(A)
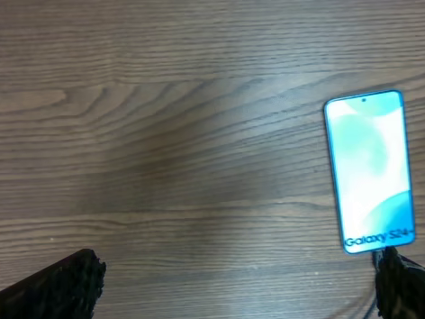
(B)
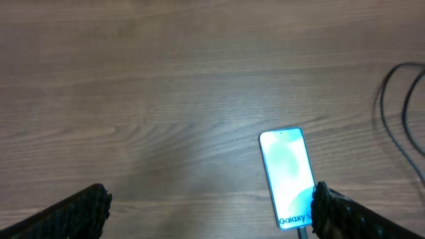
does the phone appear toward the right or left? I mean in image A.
Right.
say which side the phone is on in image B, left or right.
Right.
